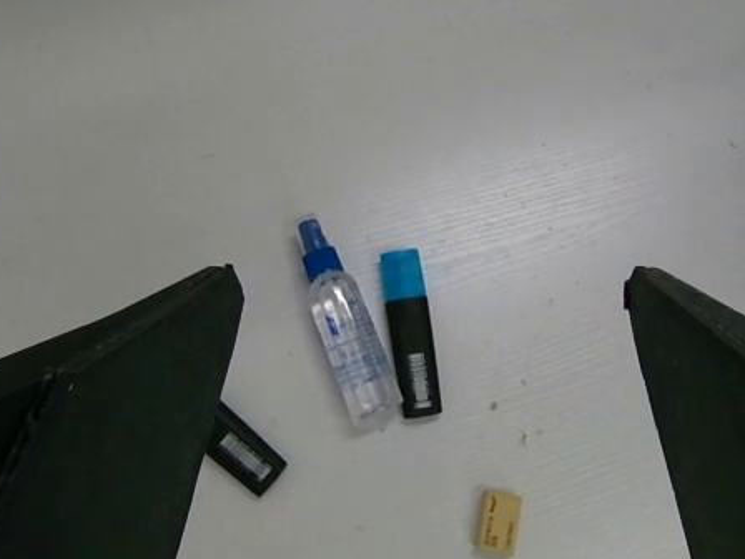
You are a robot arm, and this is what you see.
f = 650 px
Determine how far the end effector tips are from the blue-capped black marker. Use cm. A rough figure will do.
26
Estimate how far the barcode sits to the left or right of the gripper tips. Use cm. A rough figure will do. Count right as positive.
-12
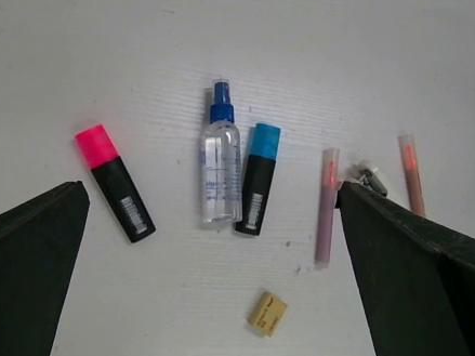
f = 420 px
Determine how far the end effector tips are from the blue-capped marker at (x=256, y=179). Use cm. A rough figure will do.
25
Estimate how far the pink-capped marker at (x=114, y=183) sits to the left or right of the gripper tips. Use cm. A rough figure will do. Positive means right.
-9
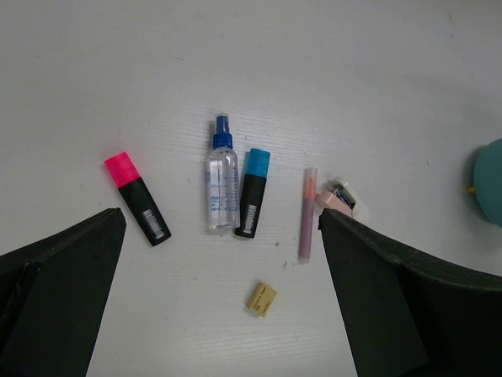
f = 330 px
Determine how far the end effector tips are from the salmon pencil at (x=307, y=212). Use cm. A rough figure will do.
28
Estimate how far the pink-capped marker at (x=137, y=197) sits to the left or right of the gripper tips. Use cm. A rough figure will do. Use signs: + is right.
-10
